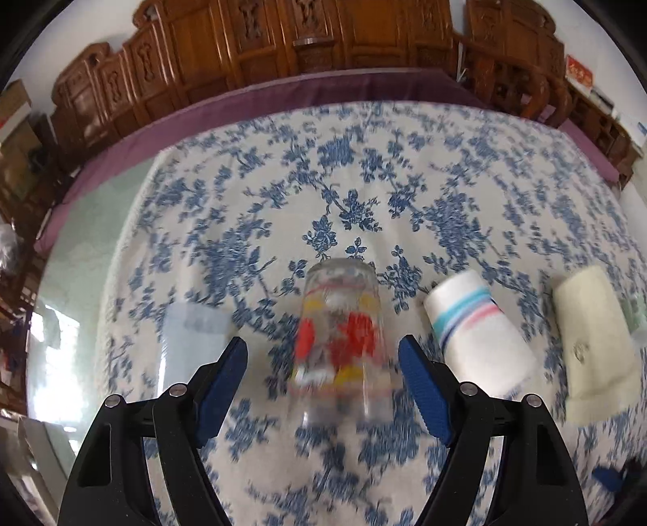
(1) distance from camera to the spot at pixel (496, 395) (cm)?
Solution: About 10.6 centimeters
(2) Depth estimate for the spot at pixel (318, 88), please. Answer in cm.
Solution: About 64.2 centimeters
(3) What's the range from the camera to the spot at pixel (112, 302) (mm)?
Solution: About 231 millimeters
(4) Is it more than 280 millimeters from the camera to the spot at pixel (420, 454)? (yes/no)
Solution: No
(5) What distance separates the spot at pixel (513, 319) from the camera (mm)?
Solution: About 179 millimeters
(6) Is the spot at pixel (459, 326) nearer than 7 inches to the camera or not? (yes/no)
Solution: Yes
